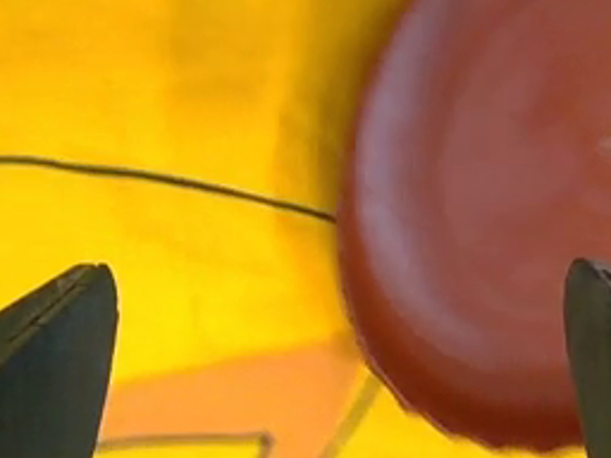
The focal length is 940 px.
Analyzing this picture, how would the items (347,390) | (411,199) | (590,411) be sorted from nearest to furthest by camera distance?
(590,411) < (411,199) < (347,390)

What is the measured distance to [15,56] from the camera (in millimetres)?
194

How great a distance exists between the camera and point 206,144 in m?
0.215

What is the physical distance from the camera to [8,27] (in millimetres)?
191

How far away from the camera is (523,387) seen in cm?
27.1

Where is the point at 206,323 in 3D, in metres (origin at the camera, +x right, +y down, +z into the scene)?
(-0.025, 0.023, 0.237)

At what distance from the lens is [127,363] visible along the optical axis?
236 mm

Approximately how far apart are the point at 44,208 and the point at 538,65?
4.84 inches

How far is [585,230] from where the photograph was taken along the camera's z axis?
0.255 metres

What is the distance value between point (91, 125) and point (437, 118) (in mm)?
82

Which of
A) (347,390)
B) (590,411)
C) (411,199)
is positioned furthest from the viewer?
(347,390)

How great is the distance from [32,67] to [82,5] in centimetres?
1.7

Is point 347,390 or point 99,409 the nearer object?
point 99,409

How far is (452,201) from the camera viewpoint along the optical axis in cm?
23.8

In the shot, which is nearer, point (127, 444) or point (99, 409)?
point (99, 409)

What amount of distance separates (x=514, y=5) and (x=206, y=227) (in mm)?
90

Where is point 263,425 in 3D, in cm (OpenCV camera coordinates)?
(-1.1, 5.3, 25.7)

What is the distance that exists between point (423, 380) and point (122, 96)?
0.363 ft

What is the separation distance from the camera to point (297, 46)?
0.210 m

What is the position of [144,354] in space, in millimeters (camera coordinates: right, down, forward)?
(-40, 31, 236)

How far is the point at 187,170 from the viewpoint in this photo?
21.6 cm

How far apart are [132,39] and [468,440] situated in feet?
0.460

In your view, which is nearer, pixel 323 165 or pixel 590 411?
pixel 590 411
